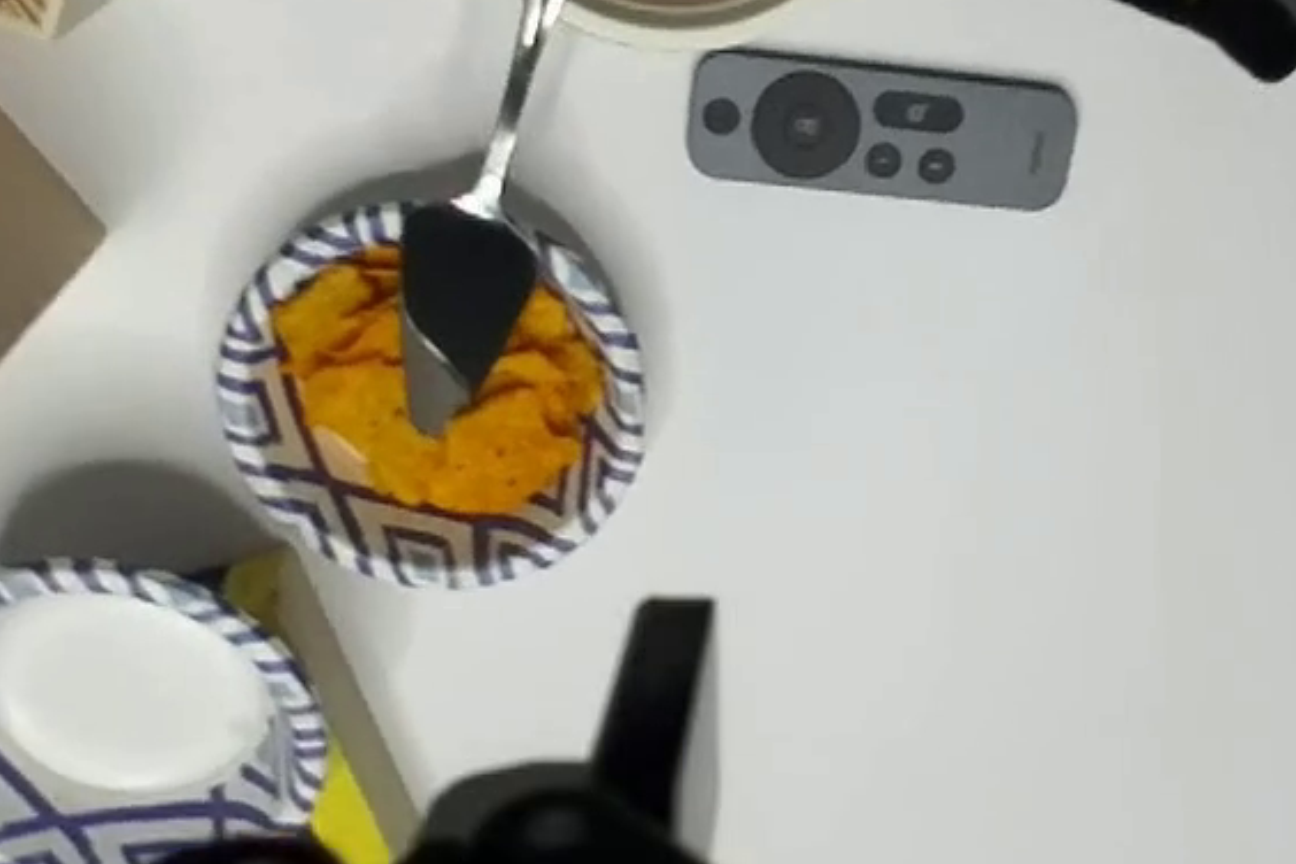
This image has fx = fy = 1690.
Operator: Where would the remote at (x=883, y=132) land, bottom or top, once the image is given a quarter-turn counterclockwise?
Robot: Top.
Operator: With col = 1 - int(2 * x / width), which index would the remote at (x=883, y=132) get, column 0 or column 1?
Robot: Column 0.
